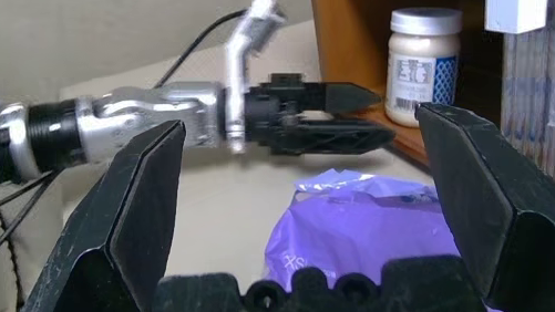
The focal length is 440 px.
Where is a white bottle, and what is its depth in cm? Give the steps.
Position in the image: (424, 45)
Edges: (389, 64), (456, 70)
Size in the image = √((456 - 389)² + (70 - 64)²) = 67 px
Actual size ≈ 5.6 cm
Distance = focal length × actual size / size in the image = 440 × 5.6 / 67 = 36.8 cm
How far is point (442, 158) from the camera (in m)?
0.095
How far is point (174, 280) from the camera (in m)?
0.062
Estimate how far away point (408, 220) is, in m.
0.185
